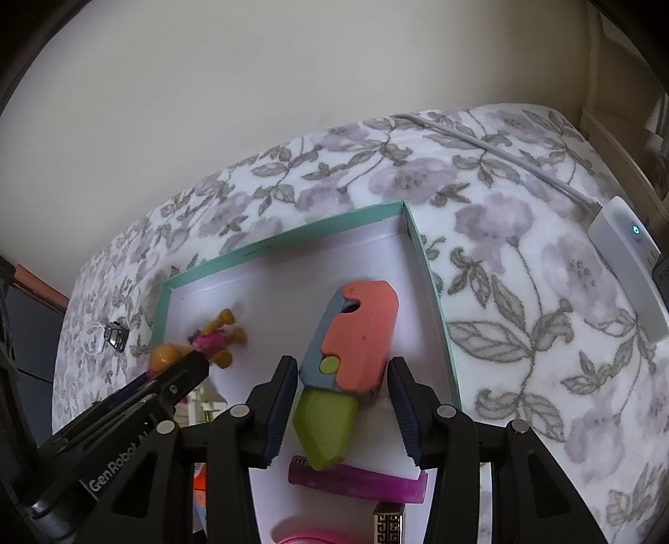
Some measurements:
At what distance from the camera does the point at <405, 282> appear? 16.3 cm.
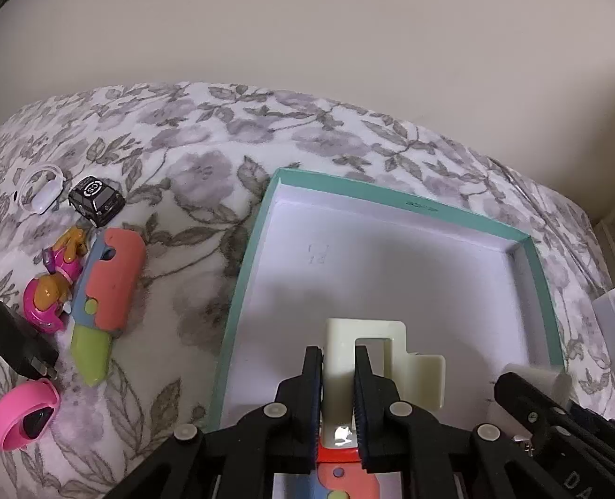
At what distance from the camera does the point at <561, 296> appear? 21.1 cm.
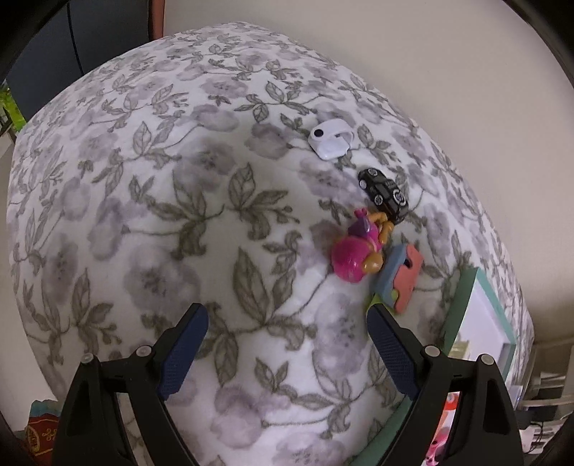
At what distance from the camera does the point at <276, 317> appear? 17.3 cm.
